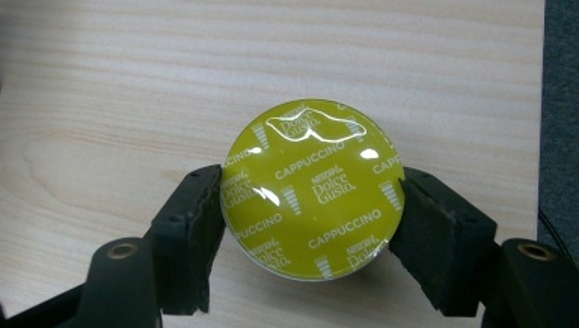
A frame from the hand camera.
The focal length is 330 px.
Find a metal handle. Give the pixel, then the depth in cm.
No metal handle in view
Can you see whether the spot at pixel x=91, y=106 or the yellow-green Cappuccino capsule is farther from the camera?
The spot at pixel x=91, y=106
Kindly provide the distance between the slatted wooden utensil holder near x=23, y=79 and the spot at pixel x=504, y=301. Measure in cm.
Slatted wooden utensil holder not found
